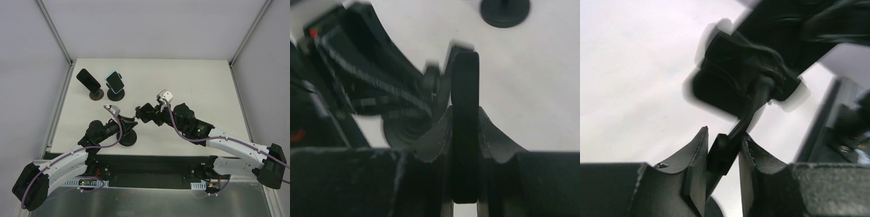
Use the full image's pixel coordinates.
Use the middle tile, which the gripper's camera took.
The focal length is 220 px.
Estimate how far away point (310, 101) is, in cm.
42.7
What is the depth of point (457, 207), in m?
0.326
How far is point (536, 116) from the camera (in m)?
0.372
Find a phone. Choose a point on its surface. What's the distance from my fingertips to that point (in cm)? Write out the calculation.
Where the fingertips would meet: pixel (465, 111), depth ≈ 14.9 cm
Phone: pixel (465, 88), depth ≈ 11.6 cm
Ahead = object depth − fingertip depth = 11.6 − 14.9 = -3.3 cm
Right of the fingertips ≈ 0.0 cm
Down from the fingertips ≈ -1.6 cm
Straight-line distance = √(ahead² + right² + down²) = √((-3.3)² + 0.0² + (-1.6)²) = 3.7 cm
